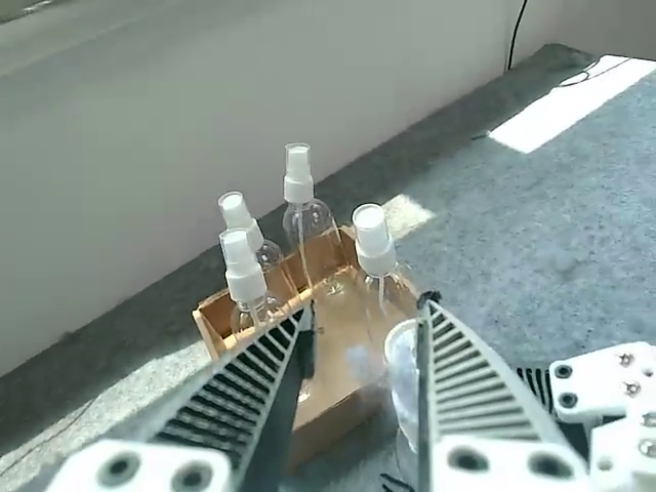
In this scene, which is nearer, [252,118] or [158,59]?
[158,59]

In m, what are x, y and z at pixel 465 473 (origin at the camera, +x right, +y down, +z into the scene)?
(0.022, 0.036, 0.074)

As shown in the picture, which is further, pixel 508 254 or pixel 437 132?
pixel 437 132

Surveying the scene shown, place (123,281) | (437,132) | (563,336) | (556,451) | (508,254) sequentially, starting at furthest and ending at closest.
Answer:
1. (437,132)
2. (123,281)
3. (508,254)
4. (563,336)
5. (556,451)

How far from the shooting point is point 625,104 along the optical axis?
639mm

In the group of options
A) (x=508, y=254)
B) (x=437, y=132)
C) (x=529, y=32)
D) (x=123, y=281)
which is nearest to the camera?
(x=508, y=254)

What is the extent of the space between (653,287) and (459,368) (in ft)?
1.404

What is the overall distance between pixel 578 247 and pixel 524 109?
0.978ft

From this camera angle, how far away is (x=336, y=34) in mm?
612

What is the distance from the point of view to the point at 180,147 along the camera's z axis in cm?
56.6

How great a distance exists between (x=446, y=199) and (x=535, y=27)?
0.416 metres

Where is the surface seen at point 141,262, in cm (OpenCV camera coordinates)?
(-24.2, 2.2, 60.5)

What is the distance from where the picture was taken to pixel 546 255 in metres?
0.490

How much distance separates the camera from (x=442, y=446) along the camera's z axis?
78 millimetres

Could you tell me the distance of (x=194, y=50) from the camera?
1.721 feet

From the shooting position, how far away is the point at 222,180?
617 millimetres

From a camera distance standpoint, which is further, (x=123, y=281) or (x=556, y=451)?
(x=123, y=281)

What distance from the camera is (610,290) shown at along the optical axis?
1.446 feet

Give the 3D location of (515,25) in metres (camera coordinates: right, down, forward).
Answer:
(0.316, -0.372, 0.783)

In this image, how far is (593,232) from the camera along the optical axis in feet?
1.626

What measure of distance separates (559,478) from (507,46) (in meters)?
0.863

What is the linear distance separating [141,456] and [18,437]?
0.531 meters

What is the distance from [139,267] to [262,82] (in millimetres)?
286
